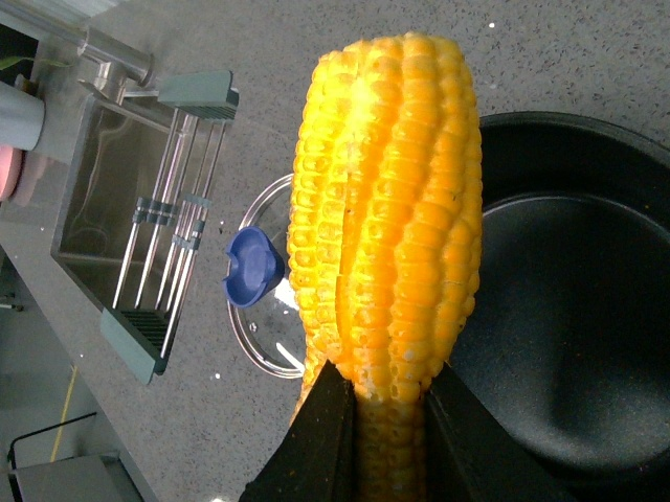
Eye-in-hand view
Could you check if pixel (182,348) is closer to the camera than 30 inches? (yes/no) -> Yes
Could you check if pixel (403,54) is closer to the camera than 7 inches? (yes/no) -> Yes
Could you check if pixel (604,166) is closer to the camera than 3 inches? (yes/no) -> No
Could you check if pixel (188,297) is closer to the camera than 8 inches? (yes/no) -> No
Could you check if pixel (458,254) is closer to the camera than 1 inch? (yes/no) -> No
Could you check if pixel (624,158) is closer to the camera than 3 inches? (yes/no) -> No
